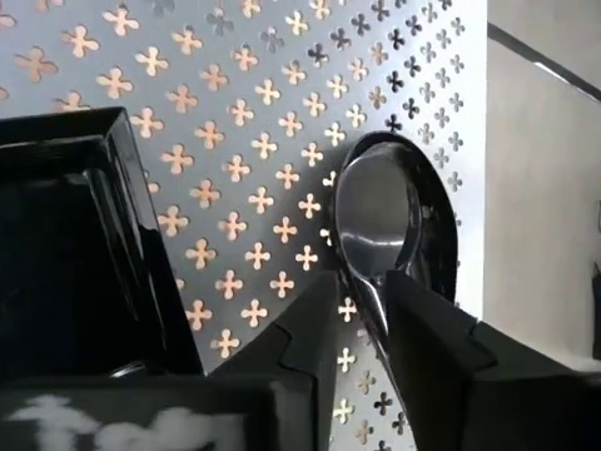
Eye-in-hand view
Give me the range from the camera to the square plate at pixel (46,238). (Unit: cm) 8.6
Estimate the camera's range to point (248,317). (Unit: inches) 4.5
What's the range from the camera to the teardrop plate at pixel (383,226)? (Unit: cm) 13.6
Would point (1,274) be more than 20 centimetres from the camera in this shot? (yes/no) No
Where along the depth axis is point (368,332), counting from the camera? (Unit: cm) 13.3
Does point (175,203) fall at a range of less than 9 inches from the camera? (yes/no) Yes
